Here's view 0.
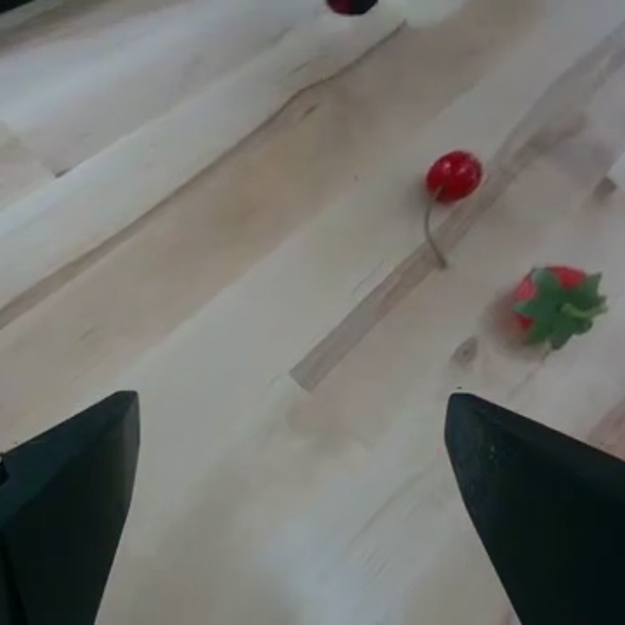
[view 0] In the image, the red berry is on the right.
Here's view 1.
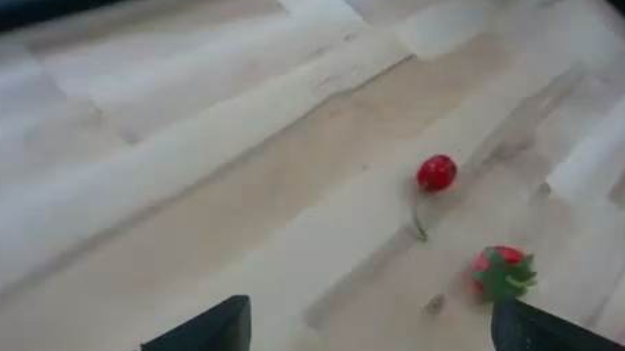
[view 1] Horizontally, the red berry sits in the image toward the right.
